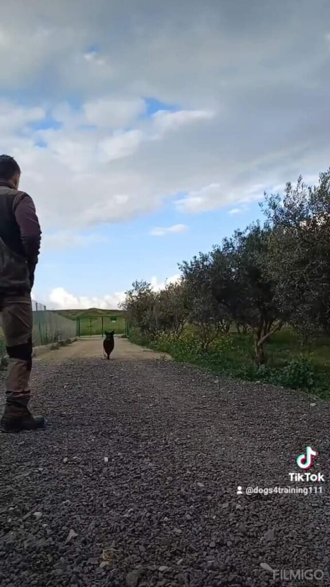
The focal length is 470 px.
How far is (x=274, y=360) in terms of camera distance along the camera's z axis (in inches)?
496

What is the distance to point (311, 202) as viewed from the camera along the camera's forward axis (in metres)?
8.00

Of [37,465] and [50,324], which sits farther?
[50,324]

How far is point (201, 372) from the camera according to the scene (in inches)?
384

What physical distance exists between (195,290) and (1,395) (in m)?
7.94

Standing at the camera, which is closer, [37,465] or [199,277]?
[37,465]

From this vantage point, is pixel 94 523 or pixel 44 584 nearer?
pixel 44 584

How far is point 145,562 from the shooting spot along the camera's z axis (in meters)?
1.89

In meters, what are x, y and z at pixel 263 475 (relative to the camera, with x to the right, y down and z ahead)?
(0.61, 1.13, 2.92)

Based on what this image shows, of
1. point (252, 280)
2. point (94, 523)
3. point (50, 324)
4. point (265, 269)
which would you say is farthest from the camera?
point (50, 324)

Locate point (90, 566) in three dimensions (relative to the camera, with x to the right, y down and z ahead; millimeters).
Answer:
(-293, 1069, 1845)

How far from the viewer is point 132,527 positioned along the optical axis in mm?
2154

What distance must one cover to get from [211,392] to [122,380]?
1614mm

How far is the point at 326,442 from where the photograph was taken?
12.6 ft

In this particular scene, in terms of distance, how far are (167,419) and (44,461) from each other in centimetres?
170

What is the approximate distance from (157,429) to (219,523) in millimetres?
1868

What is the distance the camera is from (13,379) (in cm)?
386

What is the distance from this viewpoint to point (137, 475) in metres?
2.82

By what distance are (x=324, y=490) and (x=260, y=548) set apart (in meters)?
0.90

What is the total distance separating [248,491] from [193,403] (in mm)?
3018

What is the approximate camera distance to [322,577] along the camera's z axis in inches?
71.7

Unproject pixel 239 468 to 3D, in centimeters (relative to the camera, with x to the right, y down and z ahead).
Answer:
(48, 113, 304)

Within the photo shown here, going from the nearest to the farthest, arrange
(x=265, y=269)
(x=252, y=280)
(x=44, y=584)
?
(x=44, y=584) < (x=265, y=269) < (x=252, y=280)
